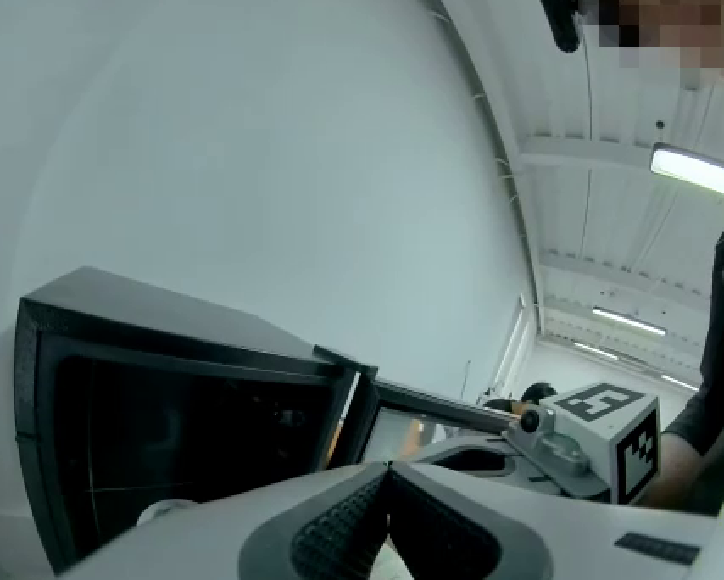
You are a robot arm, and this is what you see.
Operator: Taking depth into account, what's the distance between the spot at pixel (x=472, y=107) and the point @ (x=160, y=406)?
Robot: about 2.1 metres
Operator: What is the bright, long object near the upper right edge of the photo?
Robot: It is a ceiling light.
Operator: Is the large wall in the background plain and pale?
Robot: Yes, it is.
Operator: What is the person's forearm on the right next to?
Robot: A white cube with black-and-white square patterns
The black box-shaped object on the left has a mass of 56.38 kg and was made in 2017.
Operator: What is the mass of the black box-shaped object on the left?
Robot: 56.38 kg
